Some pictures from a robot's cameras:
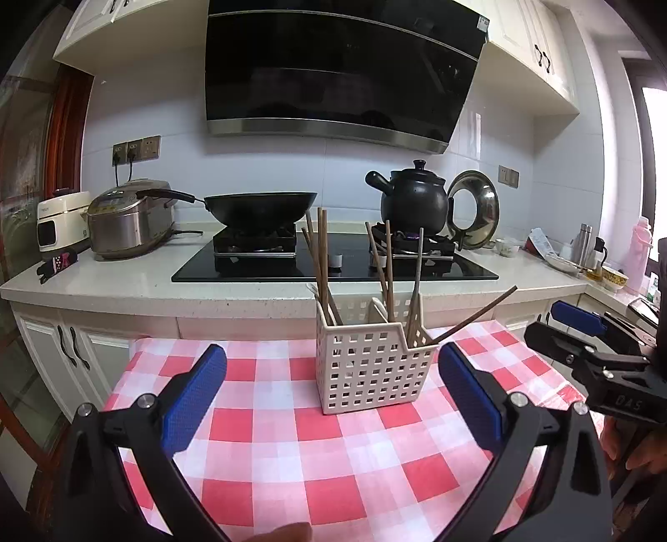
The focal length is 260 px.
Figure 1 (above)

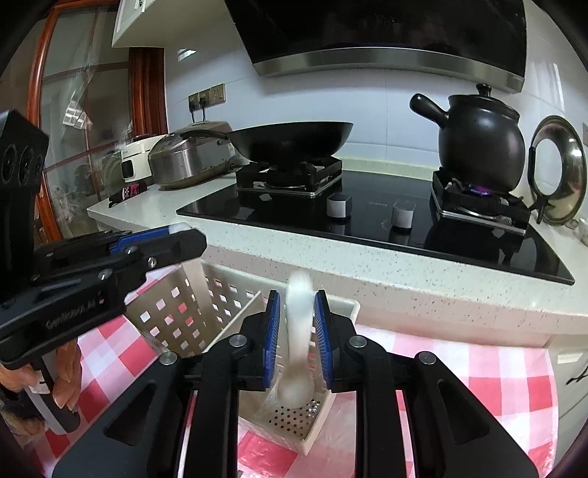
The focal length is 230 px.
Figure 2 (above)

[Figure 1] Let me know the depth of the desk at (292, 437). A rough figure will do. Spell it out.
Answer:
Eleven inches
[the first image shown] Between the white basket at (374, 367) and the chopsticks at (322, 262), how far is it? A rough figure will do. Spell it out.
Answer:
Five inches
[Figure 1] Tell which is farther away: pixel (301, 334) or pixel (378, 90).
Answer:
Pixel (378, 90)
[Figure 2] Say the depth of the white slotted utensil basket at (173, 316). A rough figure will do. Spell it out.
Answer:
Seven inches
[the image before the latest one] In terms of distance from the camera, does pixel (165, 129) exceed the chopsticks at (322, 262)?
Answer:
Yes
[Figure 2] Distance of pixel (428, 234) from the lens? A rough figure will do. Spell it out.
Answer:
Twelve inches
